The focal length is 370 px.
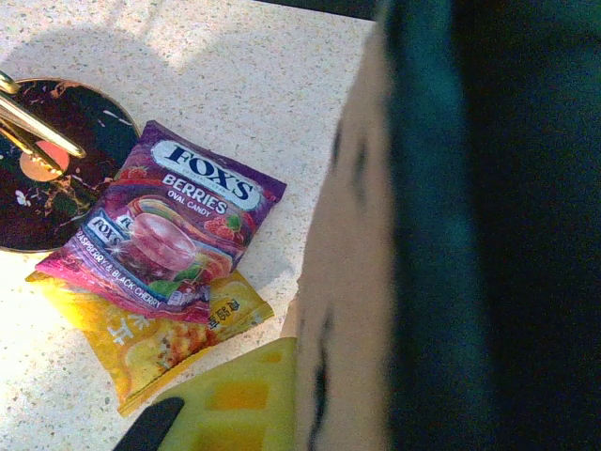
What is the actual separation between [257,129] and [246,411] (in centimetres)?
33.1

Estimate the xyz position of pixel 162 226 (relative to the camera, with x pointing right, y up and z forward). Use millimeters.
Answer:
(-102, -1, 271)

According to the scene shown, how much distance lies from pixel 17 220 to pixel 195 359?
0.177 meters

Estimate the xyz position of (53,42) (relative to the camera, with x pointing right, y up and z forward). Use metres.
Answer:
(-0.234, 0.173, 0.343)

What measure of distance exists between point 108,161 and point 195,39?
0.162m

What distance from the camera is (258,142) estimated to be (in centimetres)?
36.2

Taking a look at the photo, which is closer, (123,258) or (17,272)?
(123,258)

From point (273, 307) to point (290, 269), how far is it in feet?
0.125

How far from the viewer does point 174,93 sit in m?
0.355

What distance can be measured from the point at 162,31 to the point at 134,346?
30.4cm

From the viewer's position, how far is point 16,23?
0.340 m

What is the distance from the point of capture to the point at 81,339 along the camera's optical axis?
0.953 feet

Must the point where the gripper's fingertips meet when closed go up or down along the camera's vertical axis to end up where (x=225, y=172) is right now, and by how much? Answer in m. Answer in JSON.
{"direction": "up", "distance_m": 0.080}

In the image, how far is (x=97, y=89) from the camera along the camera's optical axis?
320 millimetres

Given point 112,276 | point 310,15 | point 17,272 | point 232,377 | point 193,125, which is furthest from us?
point 310,15

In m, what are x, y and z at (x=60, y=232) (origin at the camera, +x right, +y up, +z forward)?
(-0.190, -0.006, 0.287)

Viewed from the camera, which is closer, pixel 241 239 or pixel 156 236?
pixel 156 236

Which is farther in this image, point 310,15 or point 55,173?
point 310,15

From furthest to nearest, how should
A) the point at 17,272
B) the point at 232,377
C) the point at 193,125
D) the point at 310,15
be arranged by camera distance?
the point at 310,15 → the point at 193,125 → the point at 17,272 → the point at 232,377

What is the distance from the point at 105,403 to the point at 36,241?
0.138m

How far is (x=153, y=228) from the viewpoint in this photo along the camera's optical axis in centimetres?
26.7

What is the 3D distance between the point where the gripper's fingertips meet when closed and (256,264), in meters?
0.244

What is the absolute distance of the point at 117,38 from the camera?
357mm

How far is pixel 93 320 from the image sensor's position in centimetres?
26.3

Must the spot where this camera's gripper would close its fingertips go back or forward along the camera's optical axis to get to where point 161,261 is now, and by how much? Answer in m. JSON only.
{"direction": "forward", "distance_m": 0.172}

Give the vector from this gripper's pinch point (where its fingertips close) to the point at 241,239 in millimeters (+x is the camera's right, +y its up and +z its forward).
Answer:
(-49, 23, 204)

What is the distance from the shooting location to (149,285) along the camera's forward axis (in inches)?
10.10
